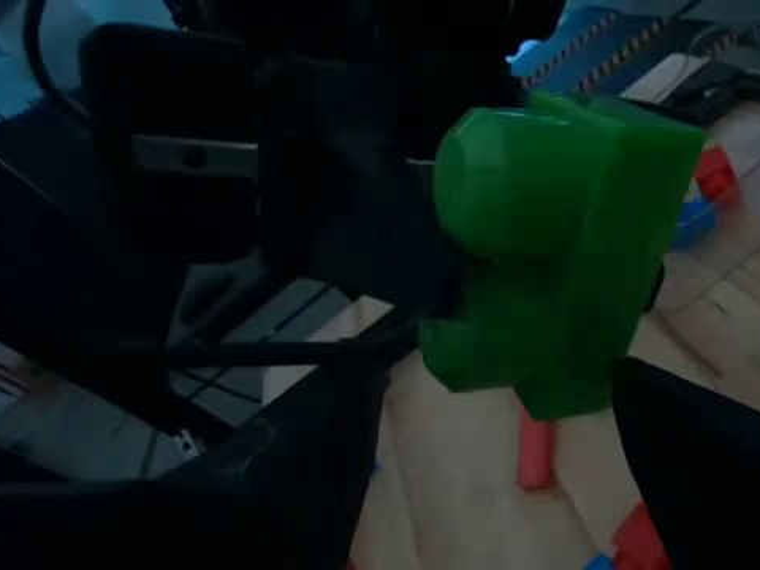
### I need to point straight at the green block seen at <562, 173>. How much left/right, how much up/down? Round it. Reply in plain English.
Move the gripper 1cm to the right and 4cm up.

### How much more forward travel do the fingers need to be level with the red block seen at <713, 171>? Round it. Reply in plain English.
Close to 38cm.

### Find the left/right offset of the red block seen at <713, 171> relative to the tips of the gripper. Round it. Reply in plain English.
It's 23cm to the right.

